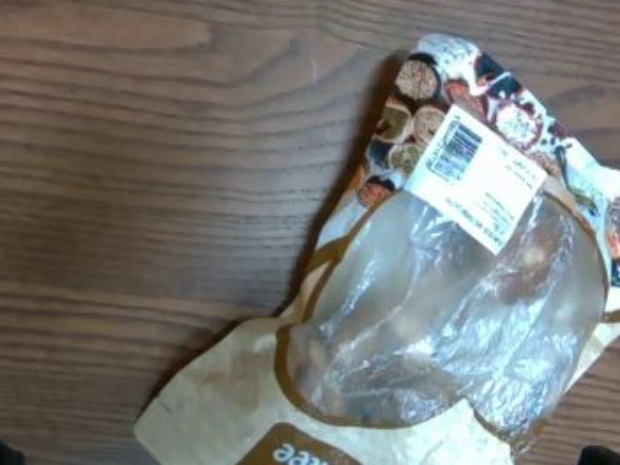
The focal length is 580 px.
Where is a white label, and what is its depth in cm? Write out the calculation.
Pixel: (476, 179)
Endpoints: (430, 145), (522, 213)
Apparent size = √((522 - 430)² + (213 - 145)²) = 114 px
Physical size ≈ 4.4 cm
Distance = focal length × physical size / apparent size = 580 × 4.4 / 114 = 22.4 cm
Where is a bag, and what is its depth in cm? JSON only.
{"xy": [347, 423], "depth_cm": 22.1}
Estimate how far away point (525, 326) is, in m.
0.224
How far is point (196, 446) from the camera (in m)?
0.251
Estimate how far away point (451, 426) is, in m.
0.223
